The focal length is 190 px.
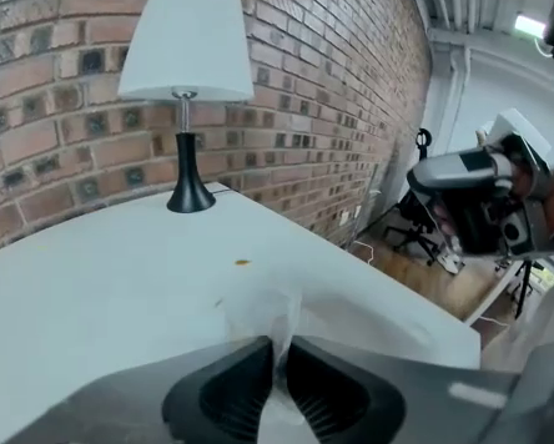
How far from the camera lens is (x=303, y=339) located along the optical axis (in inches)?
3.51

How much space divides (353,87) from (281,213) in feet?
2.312

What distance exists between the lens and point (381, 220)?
2.310m

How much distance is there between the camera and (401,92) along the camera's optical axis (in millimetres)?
1254

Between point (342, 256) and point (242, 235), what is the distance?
5.94 inches

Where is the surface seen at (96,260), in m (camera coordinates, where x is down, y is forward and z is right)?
(0.045, 0.190, -0.242)

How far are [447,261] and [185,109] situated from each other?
2.463m

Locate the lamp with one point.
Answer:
(185, 54)

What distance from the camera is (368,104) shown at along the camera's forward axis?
3.075 feet

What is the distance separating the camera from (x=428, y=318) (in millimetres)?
169

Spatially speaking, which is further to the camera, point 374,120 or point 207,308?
point 374,120

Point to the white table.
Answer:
[55,292]

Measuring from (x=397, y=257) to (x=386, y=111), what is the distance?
4.249 feet

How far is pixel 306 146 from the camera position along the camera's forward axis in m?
0.720

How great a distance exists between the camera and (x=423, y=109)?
2.105 meters

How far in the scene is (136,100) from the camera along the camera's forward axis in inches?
11.52

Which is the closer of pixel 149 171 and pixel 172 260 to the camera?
pixel 172 260

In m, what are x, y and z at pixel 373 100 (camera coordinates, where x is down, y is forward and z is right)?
(-0.729, 0.963, 0.567)

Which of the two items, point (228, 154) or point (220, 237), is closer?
point (220, 237)
